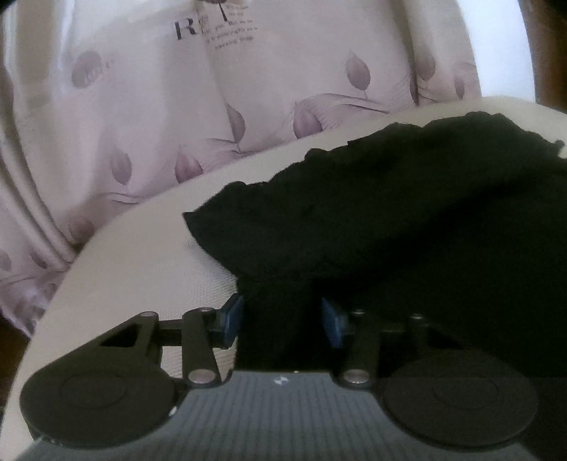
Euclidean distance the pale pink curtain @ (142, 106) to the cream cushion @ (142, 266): 12.6 inches
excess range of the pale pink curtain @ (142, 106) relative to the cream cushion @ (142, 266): 4.8 inches
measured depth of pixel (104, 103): 15.2 inches
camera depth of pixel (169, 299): 9.0 inches
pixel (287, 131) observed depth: 19.6 inches
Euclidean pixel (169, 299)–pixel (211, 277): 1.8 inches
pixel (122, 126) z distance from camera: 16.7 inches
